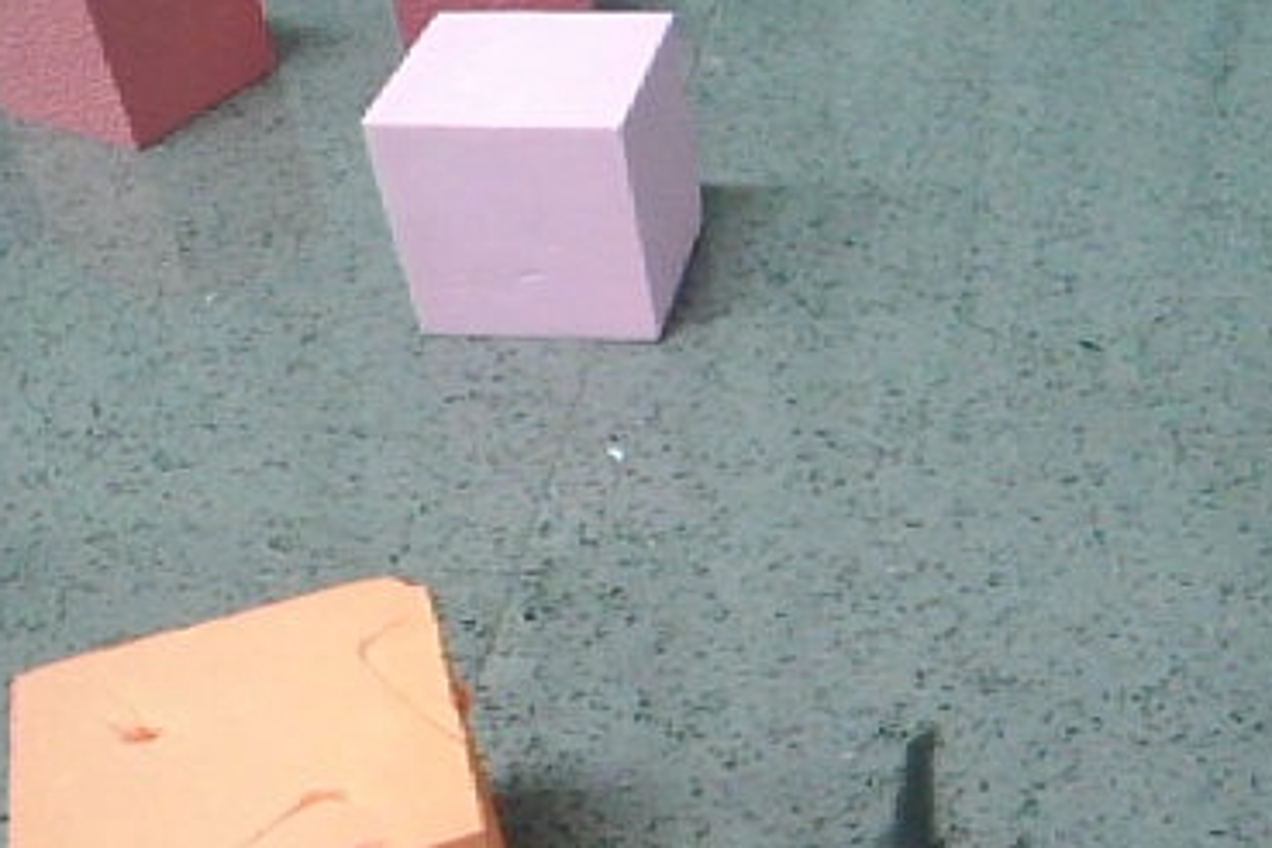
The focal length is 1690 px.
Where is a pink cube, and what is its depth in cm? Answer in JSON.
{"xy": [532, 139], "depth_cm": 39.3}
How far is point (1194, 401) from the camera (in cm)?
39.8
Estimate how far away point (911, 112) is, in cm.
51.3
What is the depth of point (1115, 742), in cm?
32.0
